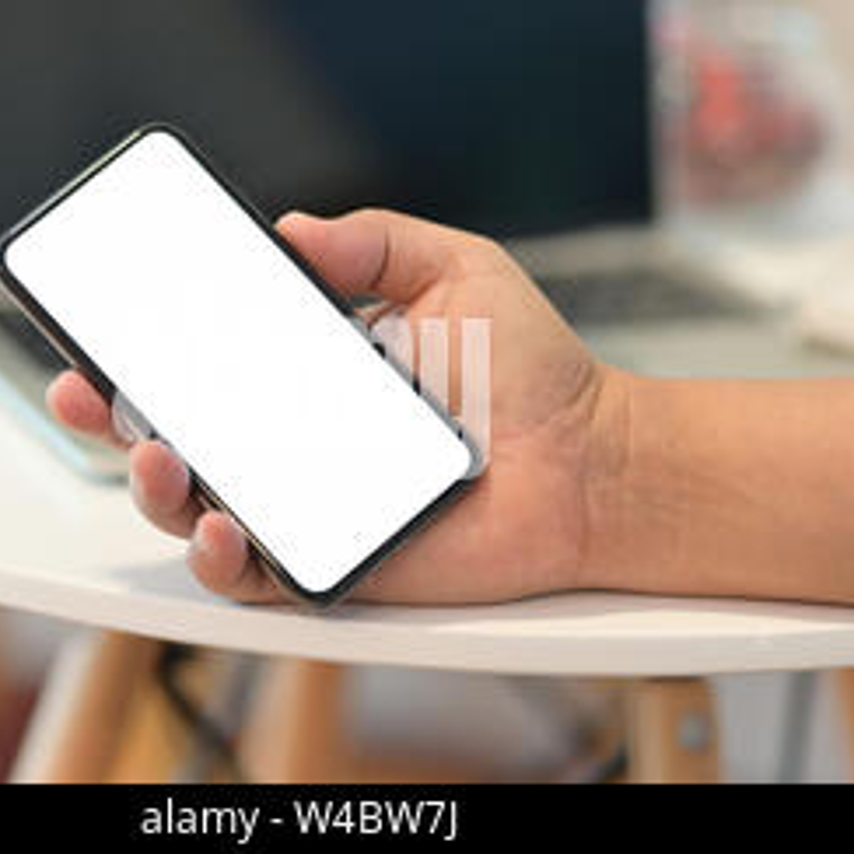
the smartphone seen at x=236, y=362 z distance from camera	86.5 cm
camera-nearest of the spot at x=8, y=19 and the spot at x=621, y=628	the spot at x=621, y=628
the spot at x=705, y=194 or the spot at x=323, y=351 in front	the spot at x=323, y=351
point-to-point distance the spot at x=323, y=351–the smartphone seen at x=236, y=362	2.6 cm
